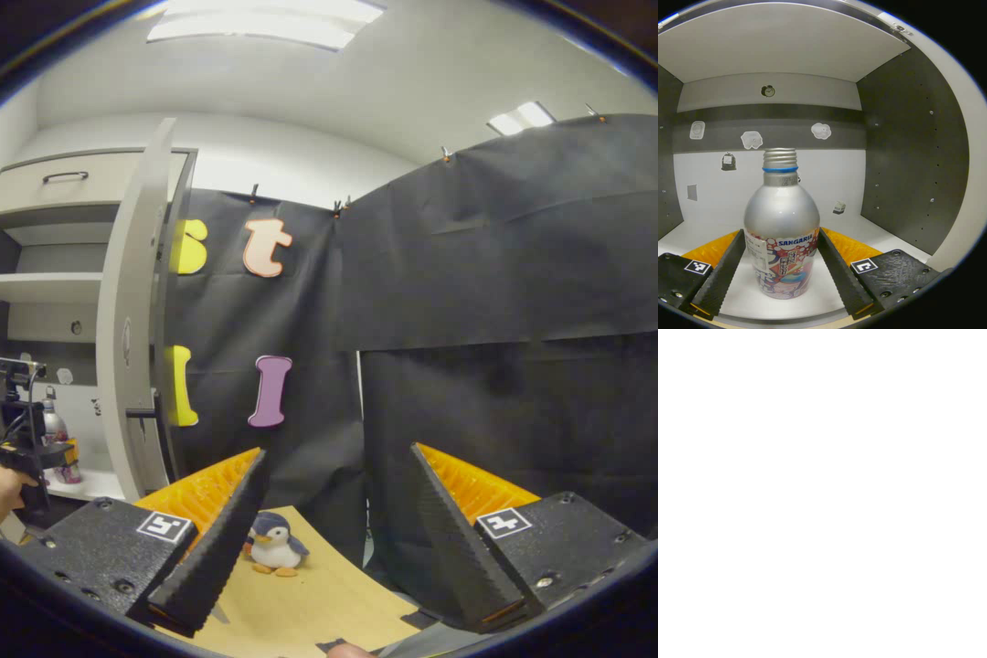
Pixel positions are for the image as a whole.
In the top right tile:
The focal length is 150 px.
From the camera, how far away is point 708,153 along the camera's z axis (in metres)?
0.245

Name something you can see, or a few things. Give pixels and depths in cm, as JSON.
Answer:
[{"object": "bottle", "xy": [781, 230], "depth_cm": 8.6}]

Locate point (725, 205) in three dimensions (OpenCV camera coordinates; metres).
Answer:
(-0.213, 0.110, 0.265)

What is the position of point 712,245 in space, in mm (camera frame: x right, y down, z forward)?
(-91, 84, 83)

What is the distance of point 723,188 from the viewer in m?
0.262

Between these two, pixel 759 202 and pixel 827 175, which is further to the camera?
pixel 827 175

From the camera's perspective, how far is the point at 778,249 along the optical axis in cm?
8.6

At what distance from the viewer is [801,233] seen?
3.68 inches

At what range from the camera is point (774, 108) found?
29.2 cm

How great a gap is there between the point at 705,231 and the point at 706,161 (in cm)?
19.4

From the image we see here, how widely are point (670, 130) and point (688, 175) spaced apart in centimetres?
13.3

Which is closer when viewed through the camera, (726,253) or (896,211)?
(726,253)

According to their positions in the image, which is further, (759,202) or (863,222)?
(863,222)

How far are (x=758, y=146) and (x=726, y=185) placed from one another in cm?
12.4

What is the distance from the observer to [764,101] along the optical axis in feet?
0.929

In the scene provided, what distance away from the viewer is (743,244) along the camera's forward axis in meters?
0.115

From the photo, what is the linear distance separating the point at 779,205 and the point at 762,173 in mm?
221

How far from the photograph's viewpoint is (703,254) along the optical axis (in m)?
0.066
